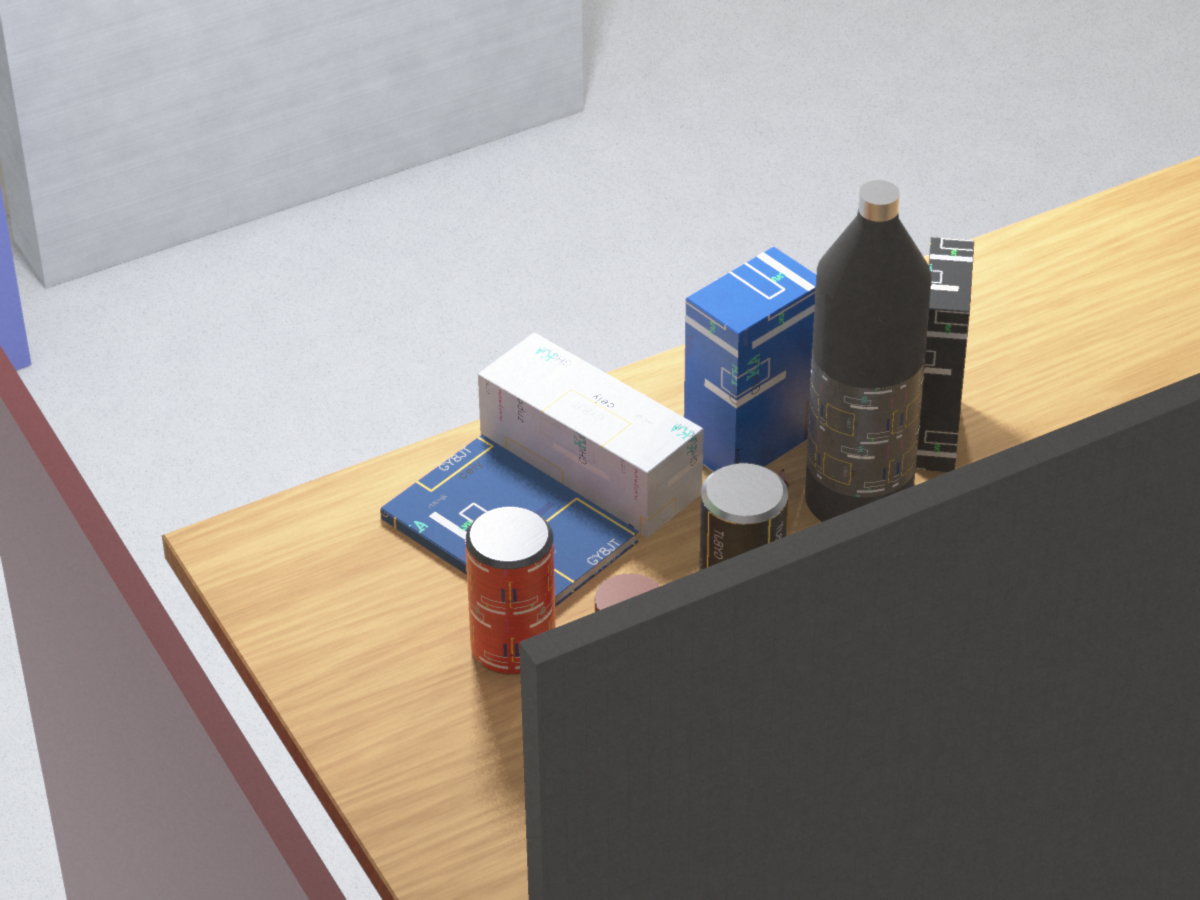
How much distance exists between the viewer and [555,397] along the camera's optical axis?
98.16 inches

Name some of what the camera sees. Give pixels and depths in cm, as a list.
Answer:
- box [945,352]: 244.5 cm
- can [508,584]: 229.5 cm

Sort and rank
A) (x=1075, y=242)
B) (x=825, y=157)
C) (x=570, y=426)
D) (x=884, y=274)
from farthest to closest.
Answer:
(x=825, y=157) > (x=1075, y=242) > (x=570, y=426) > (x=884, y=274)

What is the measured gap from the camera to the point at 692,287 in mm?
4079

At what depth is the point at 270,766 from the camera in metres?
3.461

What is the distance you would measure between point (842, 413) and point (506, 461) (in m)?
0.297

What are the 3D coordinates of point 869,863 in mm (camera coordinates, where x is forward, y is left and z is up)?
(2000, -175, -268)

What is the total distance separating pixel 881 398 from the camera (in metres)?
2.381

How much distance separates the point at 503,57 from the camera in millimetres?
4233

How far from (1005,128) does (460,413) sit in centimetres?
95.4

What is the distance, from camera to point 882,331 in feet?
7.662

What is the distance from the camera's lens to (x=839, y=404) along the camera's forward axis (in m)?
2.394

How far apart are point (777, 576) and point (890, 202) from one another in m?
0.593

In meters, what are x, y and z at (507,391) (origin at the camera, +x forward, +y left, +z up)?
(2.500, 0.075, 0.047)

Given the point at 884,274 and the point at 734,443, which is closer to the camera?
the point at 884,274

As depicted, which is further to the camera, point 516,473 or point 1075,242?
point 1075,242

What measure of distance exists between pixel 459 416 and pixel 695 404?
1.412m

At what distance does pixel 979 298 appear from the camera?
2.695m
